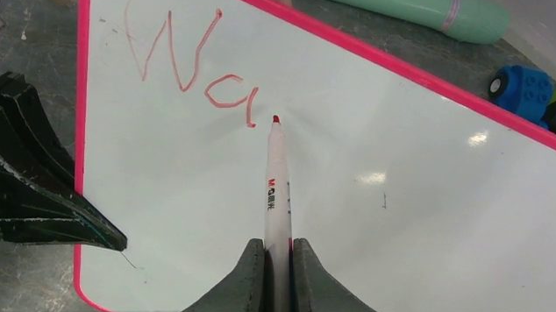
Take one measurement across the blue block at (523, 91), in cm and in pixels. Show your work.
Physical span ≈ 6.0 cm
Edges: (494, 79), (548, 101)
Apparent span = √((548 - 494)² + (101 - 79)²) = 58 px
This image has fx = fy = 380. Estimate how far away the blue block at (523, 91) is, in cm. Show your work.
Distance from the camera = focal length × physical span / apparent span = 380 × 6.0 / 58 = 39.3 cm
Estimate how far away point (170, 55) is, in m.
0.191
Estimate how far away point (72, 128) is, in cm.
36.2
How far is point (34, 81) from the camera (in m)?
0.360
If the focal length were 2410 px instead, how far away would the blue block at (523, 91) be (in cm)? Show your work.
Distance from the camera = focal length × physical span / apparent span = 2410 × 6.0 / 58 = 249.3 cm
